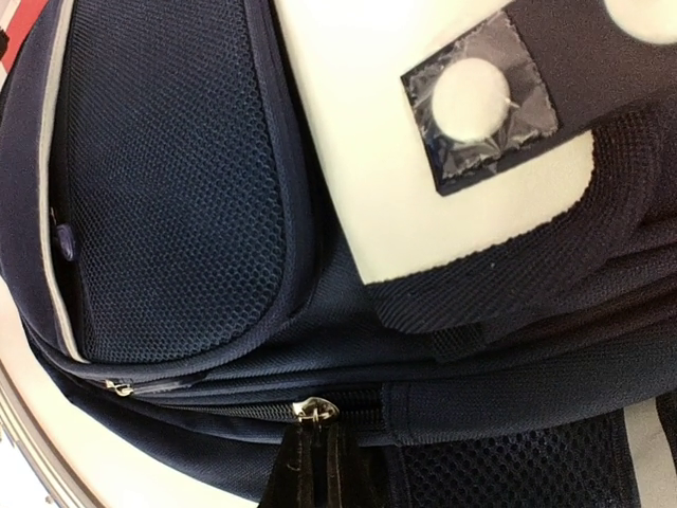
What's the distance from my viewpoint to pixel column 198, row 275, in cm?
9.2 centimeters
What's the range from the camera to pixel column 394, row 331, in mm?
87 millimeters
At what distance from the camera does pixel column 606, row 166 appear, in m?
0.042 meters
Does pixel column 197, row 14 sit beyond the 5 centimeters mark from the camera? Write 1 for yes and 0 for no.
1
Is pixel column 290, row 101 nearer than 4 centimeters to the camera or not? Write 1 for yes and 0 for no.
0
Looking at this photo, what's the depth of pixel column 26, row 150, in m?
0.120 meters
